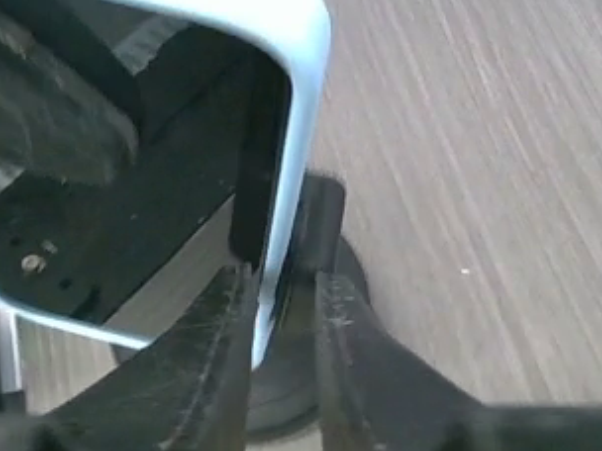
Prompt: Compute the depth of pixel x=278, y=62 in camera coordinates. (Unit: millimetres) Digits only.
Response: 86

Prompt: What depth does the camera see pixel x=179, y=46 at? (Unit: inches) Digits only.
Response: 3.8

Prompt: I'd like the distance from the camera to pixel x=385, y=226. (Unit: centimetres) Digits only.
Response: 38.4

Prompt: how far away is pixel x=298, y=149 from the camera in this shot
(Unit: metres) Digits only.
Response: 0.101

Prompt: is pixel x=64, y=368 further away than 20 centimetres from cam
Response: yep

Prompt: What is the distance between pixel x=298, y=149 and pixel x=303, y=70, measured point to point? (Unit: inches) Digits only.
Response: 0.7

